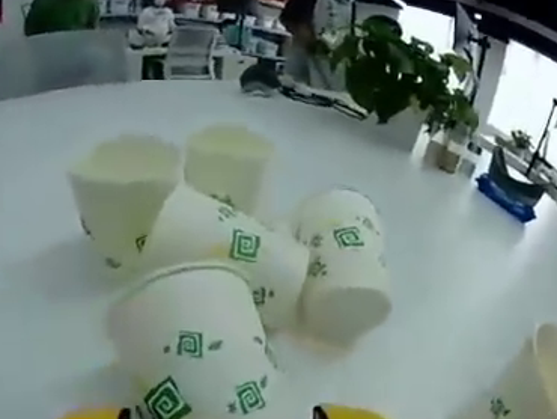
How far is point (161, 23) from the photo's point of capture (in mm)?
3263

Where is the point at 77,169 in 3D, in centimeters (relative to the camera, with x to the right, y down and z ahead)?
(-10.5, -2.5, 14.6)

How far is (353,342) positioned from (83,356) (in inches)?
6.64

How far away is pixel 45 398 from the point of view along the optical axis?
107 mm

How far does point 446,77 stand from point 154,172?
710mm

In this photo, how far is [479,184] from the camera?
0.666 meters

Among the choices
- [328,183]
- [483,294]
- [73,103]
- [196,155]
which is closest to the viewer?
[196,155]

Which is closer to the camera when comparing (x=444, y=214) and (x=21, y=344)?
(x=21, y=344)

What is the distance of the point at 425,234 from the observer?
36.7cm

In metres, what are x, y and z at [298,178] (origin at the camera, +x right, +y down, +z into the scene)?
(0.026, -0.040, 0.406)

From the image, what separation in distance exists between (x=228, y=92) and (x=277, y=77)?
6.32 inches

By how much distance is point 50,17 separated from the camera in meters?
1.366

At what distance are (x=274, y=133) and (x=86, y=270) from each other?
0.434 metres

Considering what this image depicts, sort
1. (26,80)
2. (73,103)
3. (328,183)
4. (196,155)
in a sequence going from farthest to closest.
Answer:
(26,80) > (73,103) > (328,183) > (196,155)

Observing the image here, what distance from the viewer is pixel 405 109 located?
2.273 feet

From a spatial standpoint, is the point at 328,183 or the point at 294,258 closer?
the point at 294,258

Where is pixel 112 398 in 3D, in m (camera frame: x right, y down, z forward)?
(-0.081, 0.093, 0.122)

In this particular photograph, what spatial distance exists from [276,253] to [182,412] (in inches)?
3.82

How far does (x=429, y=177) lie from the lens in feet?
1.965

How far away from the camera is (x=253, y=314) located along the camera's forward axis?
0.375 feet

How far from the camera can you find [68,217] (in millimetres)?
236

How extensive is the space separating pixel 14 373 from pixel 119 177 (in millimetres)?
126

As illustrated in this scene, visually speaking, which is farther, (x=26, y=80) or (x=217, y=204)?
(x=26, y=80)
